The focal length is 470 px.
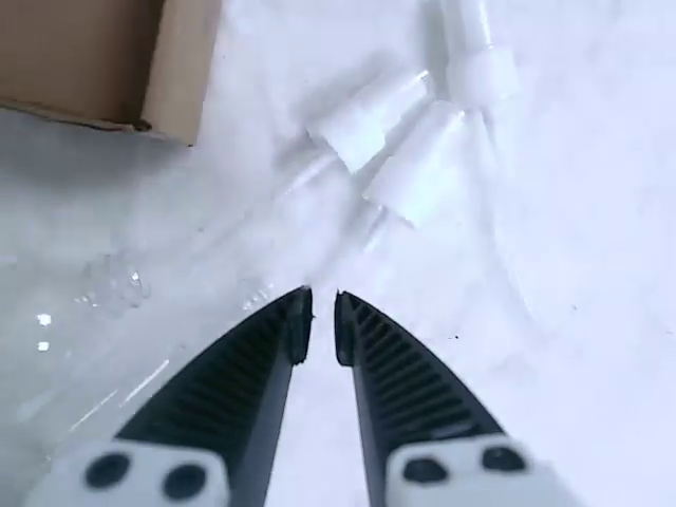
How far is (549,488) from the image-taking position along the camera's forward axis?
74 mm

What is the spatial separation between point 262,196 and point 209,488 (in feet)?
0.400

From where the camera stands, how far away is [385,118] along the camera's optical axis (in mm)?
181

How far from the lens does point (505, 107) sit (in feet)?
0.612

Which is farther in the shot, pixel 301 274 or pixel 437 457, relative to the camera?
pixel 301 274

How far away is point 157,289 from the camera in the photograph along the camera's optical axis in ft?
0.584

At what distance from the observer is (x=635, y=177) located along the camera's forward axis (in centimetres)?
19.6

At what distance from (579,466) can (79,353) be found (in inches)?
8.22

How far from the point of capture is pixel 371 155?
18.1 cm

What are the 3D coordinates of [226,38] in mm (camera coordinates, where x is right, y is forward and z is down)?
(-43, 172, -78)

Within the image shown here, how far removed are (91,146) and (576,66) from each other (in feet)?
0.610

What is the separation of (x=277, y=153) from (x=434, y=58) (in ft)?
0.229

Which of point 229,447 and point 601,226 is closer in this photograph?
point 229,447

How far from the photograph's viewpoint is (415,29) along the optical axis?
0.590ft

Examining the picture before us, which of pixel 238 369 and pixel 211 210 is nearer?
pixel 238 369

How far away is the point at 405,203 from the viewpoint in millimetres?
185

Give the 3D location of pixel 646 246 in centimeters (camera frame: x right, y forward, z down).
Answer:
(12.5, 19.9, -0.3)

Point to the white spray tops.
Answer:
[371,120]
